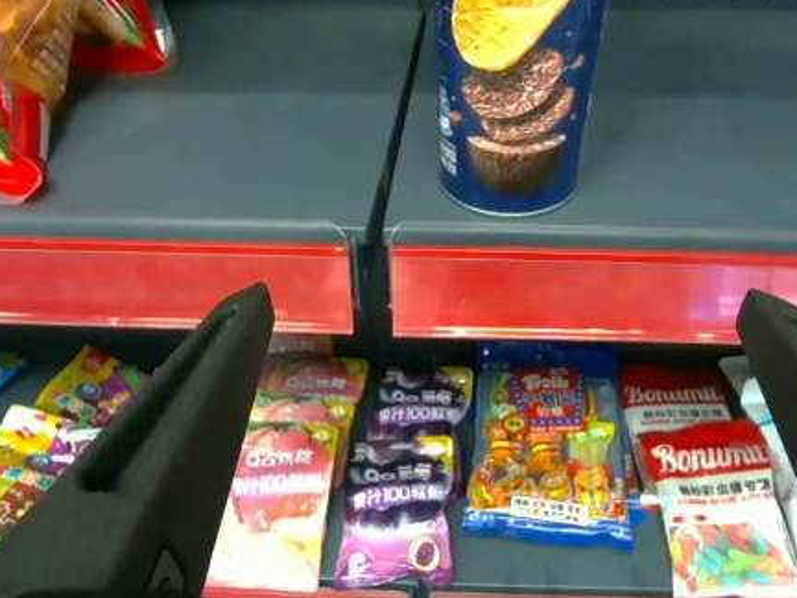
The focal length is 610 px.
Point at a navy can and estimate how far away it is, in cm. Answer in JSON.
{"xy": [515, 37], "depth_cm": 21.7}
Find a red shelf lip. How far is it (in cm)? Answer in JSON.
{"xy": [471, 290], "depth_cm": 26.2}
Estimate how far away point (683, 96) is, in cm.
35.7
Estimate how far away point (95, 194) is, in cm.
29.2
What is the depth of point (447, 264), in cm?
25.8
